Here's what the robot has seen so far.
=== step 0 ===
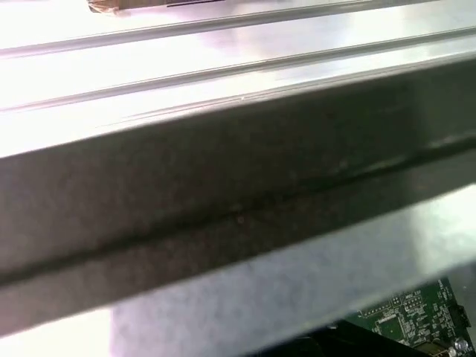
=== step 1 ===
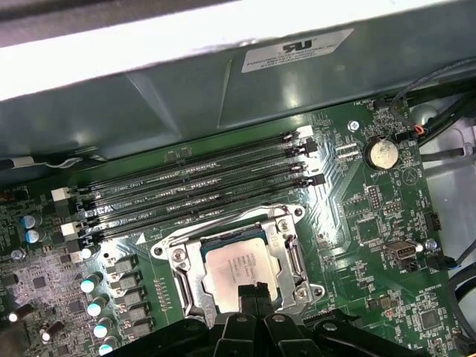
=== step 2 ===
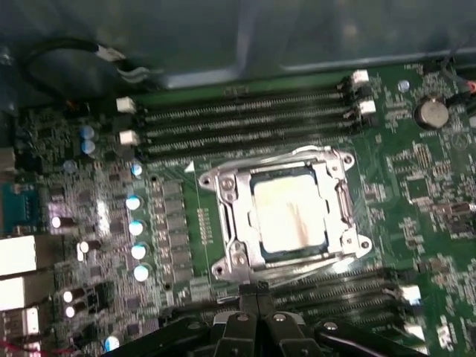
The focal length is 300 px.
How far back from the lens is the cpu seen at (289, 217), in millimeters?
180 millimetres
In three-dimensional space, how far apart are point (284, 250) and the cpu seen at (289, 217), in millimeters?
20 millimetres
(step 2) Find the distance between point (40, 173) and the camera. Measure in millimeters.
179 millimetres
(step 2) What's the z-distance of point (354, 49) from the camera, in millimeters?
183 millimetres
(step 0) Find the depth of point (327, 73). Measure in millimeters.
225 millimetres
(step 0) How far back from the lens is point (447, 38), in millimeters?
249 millimetres
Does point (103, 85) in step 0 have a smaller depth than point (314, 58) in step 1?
no
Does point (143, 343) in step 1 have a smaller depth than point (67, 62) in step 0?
yes
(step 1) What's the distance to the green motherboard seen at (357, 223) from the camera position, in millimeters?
202 millimetres
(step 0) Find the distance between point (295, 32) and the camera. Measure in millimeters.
227 millimetres
